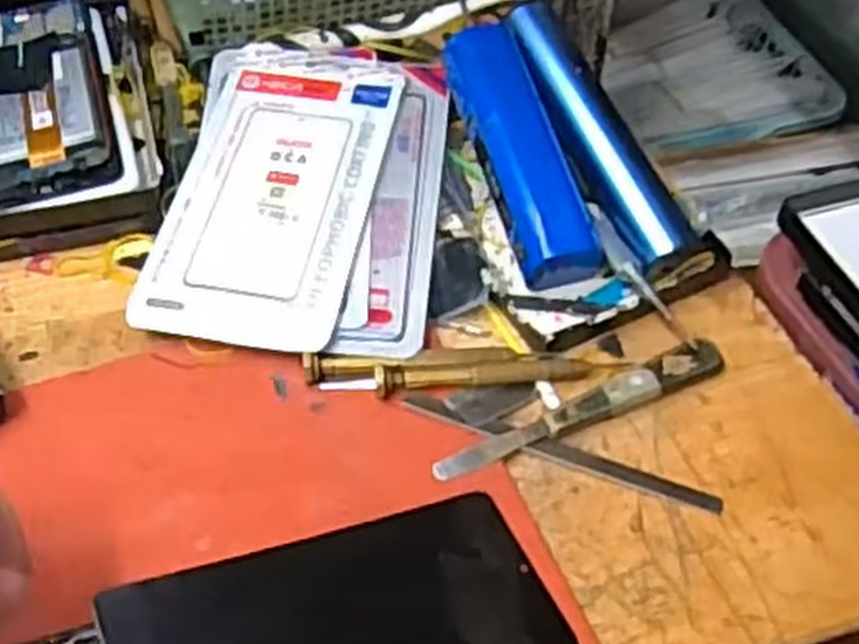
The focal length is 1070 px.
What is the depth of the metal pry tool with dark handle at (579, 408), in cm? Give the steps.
Edge pixels: (431, 474), (719, 349)
Actual span ≈ 13.0 cm
Apparent span = √((719 - 431)² + (474 - 349)²) = 314 px
Depth = focal length × actual span / apparent span = 1070 × 13.0 / 314 = 44.3 cm
